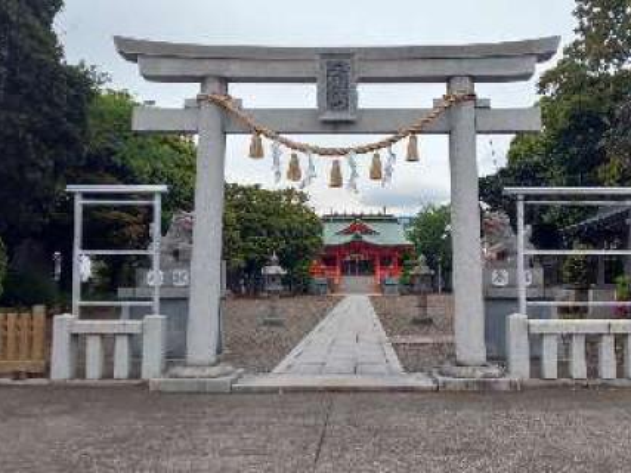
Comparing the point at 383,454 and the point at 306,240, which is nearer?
the point at 383,454

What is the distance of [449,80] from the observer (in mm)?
9611

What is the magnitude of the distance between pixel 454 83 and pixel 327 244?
48.6 m

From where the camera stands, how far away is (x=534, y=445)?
620 centimetres

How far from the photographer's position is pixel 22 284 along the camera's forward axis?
24274 millimetres

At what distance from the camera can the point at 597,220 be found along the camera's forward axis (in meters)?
14.0

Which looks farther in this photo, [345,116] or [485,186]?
[485,186]

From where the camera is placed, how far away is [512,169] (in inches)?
1149

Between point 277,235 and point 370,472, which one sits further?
point 277,235

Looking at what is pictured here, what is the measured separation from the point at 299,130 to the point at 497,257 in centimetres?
443

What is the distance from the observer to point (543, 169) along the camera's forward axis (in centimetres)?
2723

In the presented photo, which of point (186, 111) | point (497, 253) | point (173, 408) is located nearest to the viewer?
point (173, 408)

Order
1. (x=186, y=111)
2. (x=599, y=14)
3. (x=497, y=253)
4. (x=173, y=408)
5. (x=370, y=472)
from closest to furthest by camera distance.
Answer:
1. (x=370, y=472)
2. (x=173, y=408)
3. (x=186, y=111)
4. (x=497, y=253)
5. (x=599, y=14)

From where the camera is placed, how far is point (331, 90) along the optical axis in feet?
31.2

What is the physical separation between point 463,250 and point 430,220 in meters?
45.5

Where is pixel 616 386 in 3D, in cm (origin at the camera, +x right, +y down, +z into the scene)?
(370, 184, 918)

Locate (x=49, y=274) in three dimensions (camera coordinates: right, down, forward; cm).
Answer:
(-1038, 147, 3020)

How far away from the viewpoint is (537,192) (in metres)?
9.26

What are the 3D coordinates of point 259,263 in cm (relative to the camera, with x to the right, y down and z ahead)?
(-330, 161, 4501)

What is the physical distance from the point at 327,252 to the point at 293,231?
1447 cm

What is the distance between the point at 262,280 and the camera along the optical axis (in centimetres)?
4839

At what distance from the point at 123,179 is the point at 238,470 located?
23.1 m

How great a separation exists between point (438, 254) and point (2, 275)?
36.4 metres
